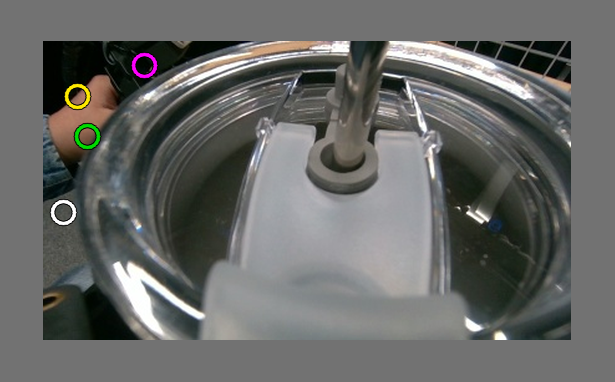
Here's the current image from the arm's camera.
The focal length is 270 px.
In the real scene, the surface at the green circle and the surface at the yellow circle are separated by 4.4 cm, point to point.
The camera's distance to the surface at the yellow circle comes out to 28.0 cm.
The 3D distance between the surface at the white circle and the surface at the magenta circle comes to 116.3 cm.
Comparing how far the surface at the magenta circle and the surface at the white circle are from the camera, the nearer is the surface at the magenta circle.
